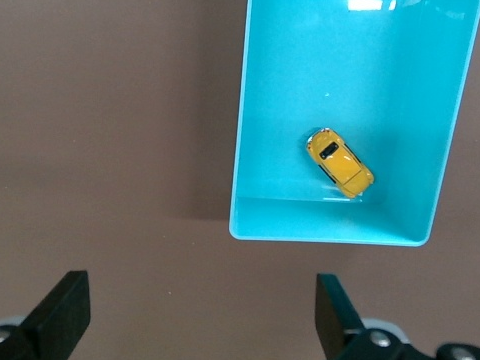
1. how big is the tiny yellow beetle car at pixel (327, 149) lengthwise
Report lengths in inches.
around 4.0 inches
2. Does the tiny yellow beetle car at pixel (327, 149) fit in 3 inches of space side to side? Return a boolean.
true
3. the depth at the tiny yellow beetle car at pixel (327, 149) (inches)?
around 19.7 inches
